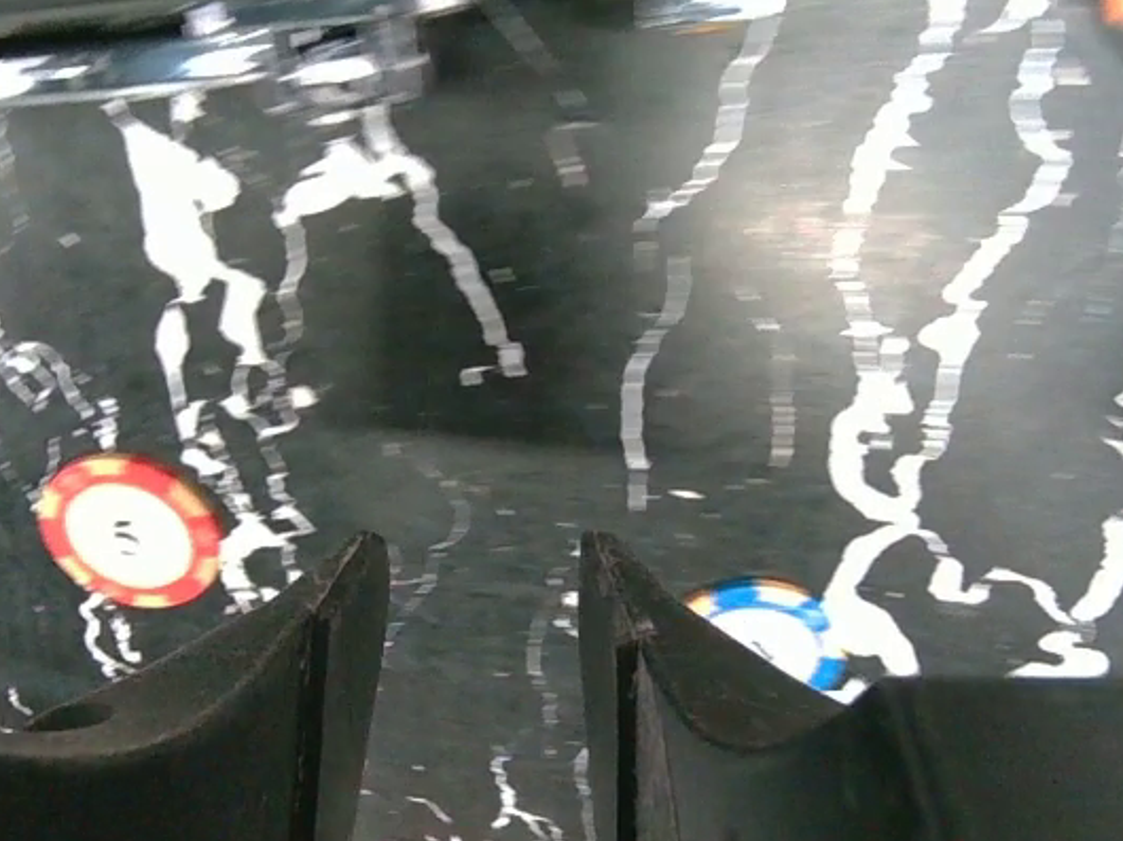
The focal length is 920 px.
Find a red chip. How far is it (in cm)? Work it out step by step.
Location: (130, 532)
Endpoints: (39, 512), (218, 548)
Size in the image = sqrt((218 - 39)^2 + (548 - 512)^2) = 183 px
True size ≈ 4.0 cm
Depth = focal length * true size / size in the image = 920 * 4.0 / 183 = 20.1 cm
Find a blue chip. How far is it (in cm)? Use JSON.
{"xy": [780, 615], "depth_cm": 19.8}
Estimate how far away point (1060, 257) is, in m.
0.16
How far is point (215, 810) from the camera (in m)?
0.07
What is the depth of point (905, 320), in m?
0.17
